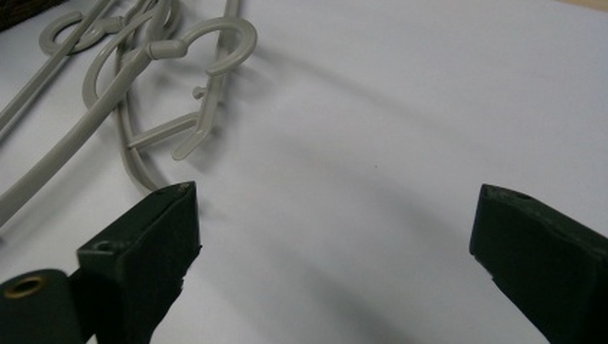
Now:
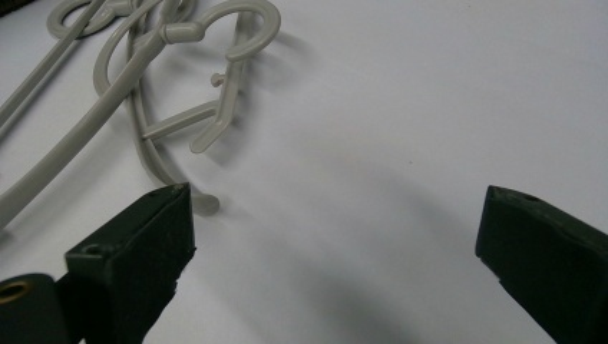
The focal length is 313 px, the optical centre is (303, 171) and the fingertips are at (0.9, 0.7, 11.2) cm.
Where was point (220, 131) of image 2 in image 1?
[200, 139]
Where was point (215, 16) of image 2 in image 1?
[198, 34]
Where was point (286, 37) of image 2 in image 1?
[264, 52]
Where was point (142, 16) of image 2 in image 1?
[130, 33]
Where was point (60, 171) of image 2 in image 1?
[51, 178]
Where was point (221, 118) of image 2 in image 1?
[201, 127]
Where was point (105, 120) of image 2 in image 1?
[94, 130]
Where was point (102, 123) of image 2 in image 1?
[91, 133]
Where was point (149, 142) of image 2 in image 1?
[135, 151]
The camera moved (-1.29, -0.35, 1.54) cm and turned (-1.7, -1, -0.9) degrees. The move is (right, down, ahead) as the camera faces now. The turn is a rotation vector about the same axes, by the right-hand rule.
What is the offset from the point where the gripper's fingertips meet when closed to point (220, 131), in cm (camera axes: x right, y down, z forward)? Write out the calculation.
In image 1: (200, 139)
Lens distortion: small
Corrected for the turn = (200, 139) rotated by (1.7, 1, 0.9) degrees = (206, 128)
Disparity in x = 206 - 220 = -14 px
Pixels from centre = 206 - 303 = -97 px
Depth = (focal length × move right - pixels from centre × move ahead) / disparity = (313 × (-1.29) - (-97) × 1.54) / (-14) = (-403.77 - (-149.38)) / (-14) = -254.39 / (-14) = 18.2 cm
Right of the camera = (x - centre x) × depth / focal length = (220 - 303) × 18.2 / 313 = -4.8 cm
Down from the camera = (y - centre y) × depth / focal length = (131 - 171) × 18.2 / 313 = -2.3 cm
From the fingertips = (right, down, depth) - fingertips = (-4.8, -2.3, 18.2) - (0.9, 0.7, 11.2) = (-5.7, -3.0, 7.0) cm
Between the fingers? no
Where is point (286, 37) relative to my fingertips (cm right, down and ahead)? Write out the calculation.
In image 1: (264, 52)
Lens distortion: small
Corrected for the turn = (264, 52) rotated by (1.7, 1, 0.9) degrees = (271, 41)
Disparity in x = 271 - 286 = -15 px
Pixels from centre = 271 - 303 = -32 px
Depth = (focal length × move right - pixels from centre × move ahead) / disparity = (313 × (-1.29) - (-32) × 1.54) / (-15) = (-403.77 - (-49.28)) / (-15) = -354.49 / (-15) = 23.6 cm
Right of the camera = (x - centre x) × depth / focal length = (286 - 303) × 23.6 / 313 = -1.3 cm
Down from the camera = (y - centre y) × depth / focal length = (37 - 171) × 23.6 / 313 = -10.1 cm
From the fingertips = (right, down, depth) - fingertips = (-1.3, -10.1, 23.6) - (0.9, 0.7, 11.2) = (-2.2, -10.8, 12.4) cm
Between the fingers? no
